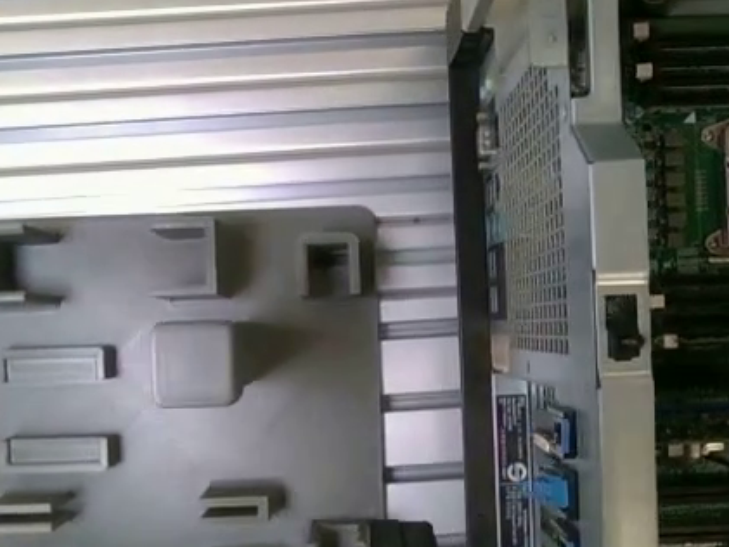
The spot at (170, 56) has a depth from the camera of 385 millimeters.
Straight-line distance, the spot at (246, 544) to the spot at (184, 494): 43 millimeters.
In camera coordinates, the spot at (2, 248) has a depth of 355 millimeters.
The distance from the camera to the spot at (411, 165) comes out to 382 millimeters.
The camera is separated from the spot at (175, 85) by 384 millimeters.
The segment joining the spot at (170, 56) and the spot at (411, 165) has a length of 146 millimeters.
